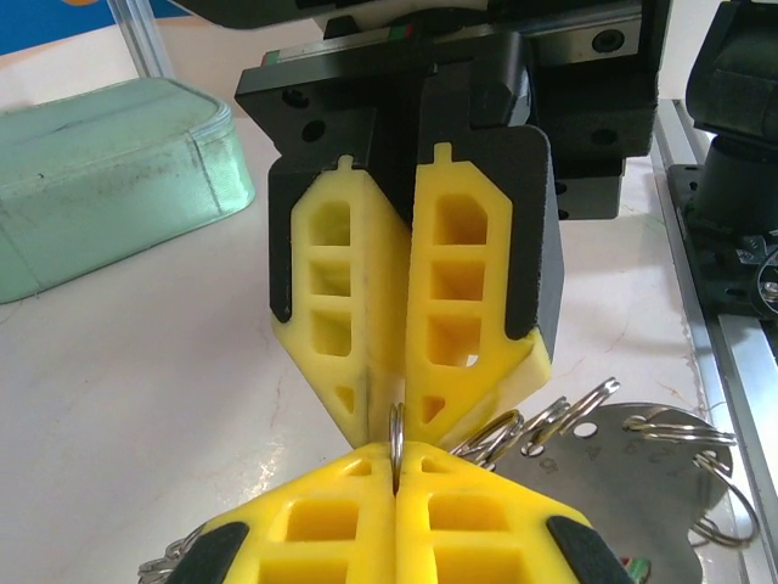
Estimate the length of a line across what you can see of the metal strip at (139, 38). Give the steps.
True size ≈ 5.2 cm
Edge pixels: (127, 44), (158, 31)
Size in the image = √((158 - 127)² + (44 - 31)²) = 34 px
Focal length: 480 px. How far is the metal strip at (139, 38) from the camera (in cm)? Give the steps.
Depth = focal length · true size / size in the image = 480 · 5.2 / 34 = 73.4 cm
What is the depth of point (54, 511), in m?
0.231
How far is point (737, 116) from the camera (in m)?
0.284
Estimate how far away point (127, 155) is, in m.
0.381
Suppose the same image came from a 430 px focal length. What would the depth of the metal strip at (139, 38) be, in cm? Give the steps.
Depth = focal length · true size / size in the image = 430 · 5.2 / 34 = 65.8 cm
